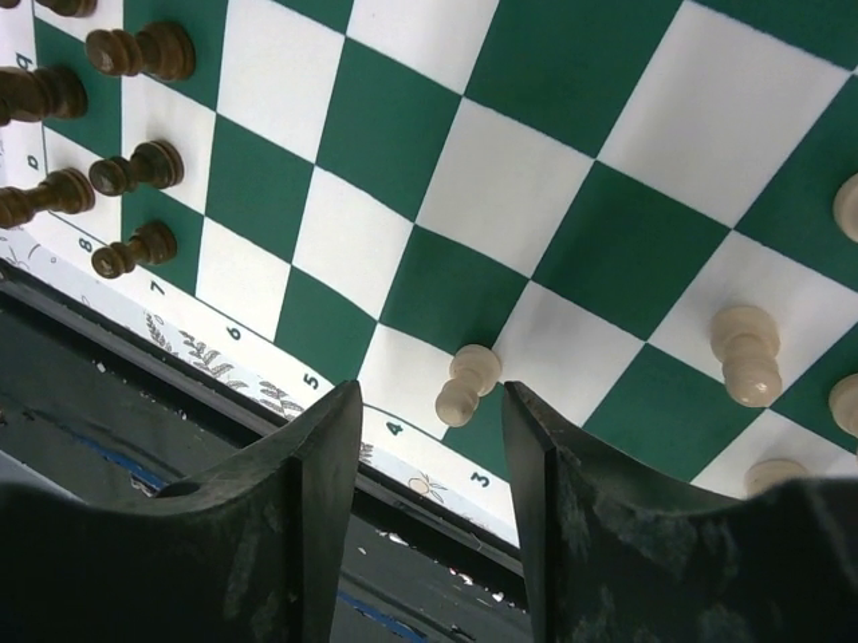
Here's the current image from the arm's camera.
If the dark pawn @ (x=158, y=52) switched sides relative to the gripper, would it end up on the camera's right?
Yes.
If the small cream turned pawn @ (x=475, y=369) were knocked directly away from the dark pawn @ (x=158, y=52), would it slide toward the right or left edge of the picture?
Right.
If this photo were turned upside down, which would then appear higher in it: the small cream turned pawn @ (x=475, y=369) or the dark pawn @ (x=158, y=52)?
The small cream turned pawn.
